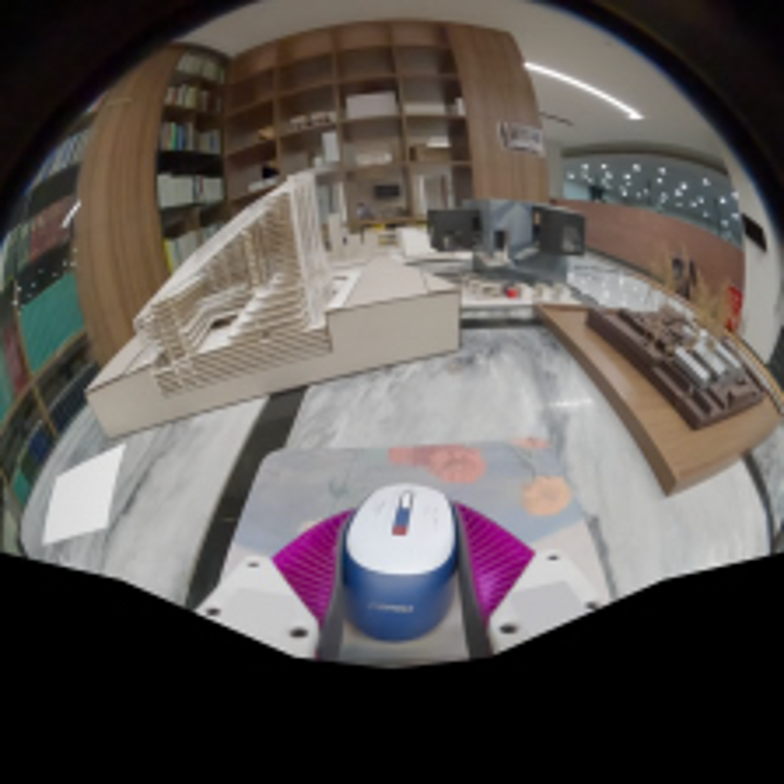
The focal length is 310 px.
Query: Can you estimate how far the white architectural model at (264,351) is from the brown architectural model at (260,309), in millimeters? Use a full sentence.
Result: The Euclidean distance from the brown architectural model at (260,309) to the white architectural model at (264,351) measures 49 mm.
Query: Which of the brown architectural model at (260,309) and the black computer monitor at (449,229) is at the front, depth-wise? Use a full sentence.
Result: Comparing the brown architectural model at (260,309) with the black computer monitor at (449,229), the nearer to the camera is the brown architectural model.
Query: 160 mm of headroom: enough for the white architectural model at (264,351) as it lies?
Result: no
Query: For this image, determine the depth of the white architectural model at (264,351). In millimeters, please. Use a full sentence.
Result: The depth of the white architectural model at (264,351) is 332 mm.
